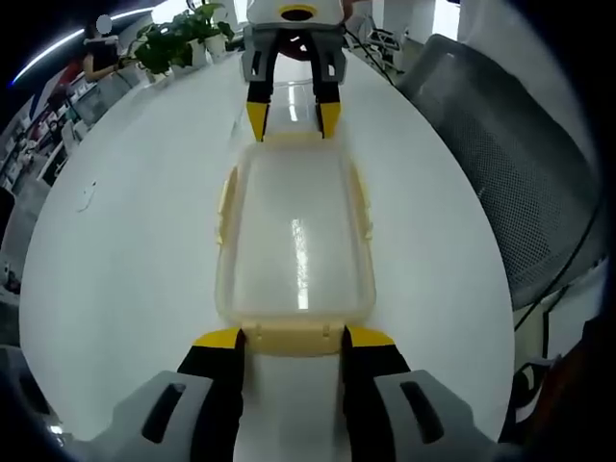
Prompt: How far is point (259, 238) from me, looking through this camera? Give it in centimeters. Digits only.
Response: 16.1

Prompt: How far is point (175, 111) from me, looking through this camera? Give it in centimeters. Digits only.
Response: 30.6

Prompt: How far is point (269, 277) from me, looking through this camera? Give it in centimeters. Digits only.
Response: 14.5

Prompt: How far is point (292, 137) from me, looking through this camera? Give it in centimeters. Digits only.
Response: 21.7

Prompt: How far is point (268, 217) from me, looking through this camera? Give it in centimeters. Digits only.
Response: 17.0

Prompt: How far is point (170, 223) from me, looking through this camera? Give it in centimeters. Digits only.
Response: 17.3

